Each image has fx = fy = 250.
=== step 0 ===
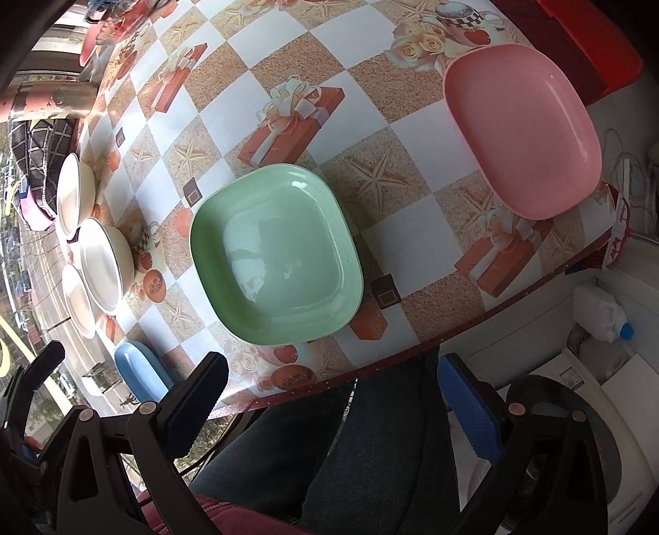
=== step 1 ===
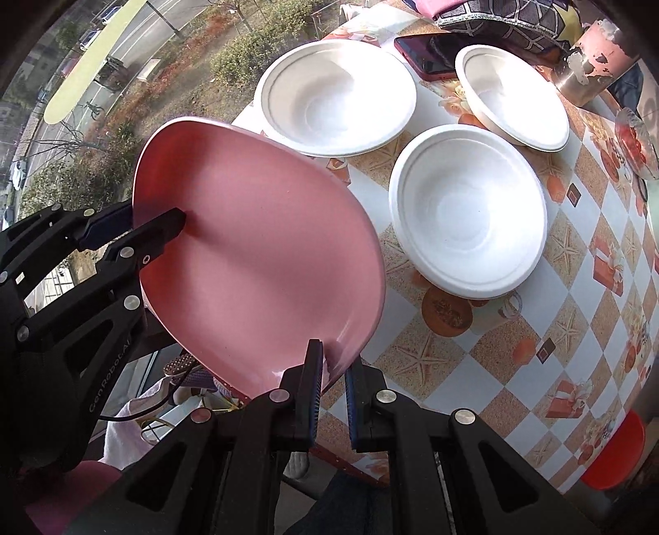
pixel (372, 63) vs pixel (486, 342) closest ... Pixel (372, 63)
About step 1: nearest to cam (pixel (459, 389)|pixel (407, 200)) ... Pixel (407, 200)
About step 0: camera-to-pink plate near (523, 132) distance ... 142 mm
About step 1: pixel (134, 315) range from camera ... 88 mm
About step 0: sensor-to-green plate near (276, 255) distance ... 222 mm
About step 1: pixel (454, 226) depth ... 179 mm
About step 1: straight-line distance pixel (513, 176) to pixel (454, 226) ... 63 mm
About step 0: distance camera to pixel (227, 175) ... 212 mm
